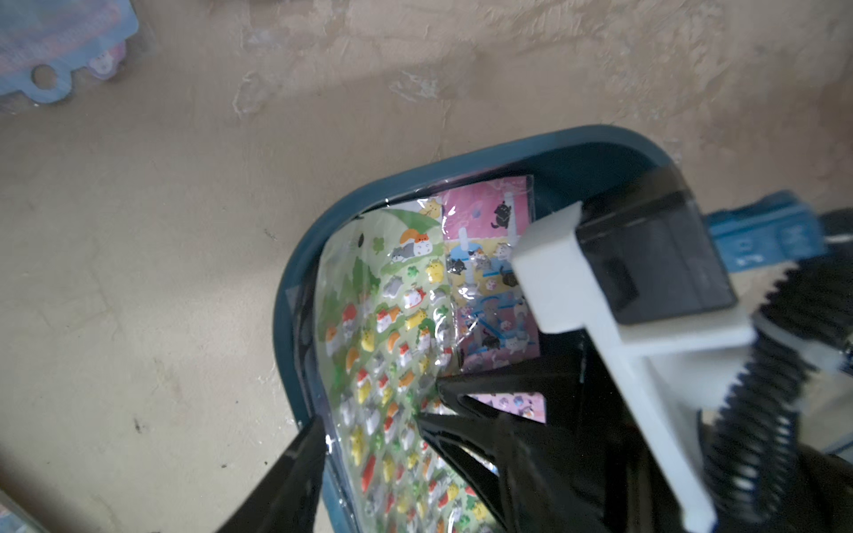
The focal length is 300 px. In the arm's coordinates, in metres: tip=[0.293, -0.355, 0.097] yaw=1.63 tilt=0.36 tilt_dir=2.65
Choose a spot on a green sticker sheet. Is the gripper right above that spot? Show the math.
Green sticker sheet: at (383, 302)
Going straight down, the gripper lands at: (394, 357)
Offset right in the picture ≈ -0.004 m
Offset up in the picture ≈ 0.025 m
Picture right, in the arm's axes = (cos(yaw), sin(yaw)) = (cos(1.63), sin(1.63)) = (-0.059, 0.998)
Picture up, in the arm's axes = (-sin(yaw), cos(yaw)) = (-0.998, -0.059)
Move = offset right * picture right + offset up * picture up = -0.004 * (-0.059, 0.998) + 0.025 * (-0.998, -0.059) = (-0.025, -0.005) m
Goal = tip + move = (0.293, -0.355) + (-0.025, -0.005) = (0.268, -0.360) m
Length of the move = sqrt((-0.025)^2 + (-0.005)^2) = 0.025 m
Lined up (within 0.02 m)? 0.025 >= 0.02, so no
